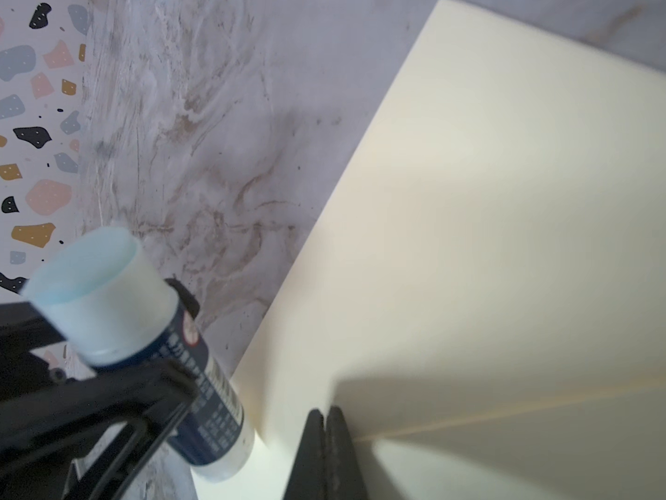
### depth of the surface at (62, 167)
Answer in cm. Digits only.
53

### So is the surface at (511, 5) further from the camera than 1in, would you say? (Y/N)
Y

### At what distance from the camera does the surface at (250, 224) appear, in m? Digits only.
0.14

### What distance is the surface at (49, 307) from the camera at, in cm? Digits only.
6

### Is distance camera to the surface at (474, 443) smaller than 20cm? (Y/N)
Y

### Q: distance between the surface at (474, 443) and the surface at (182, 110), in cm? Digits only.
21

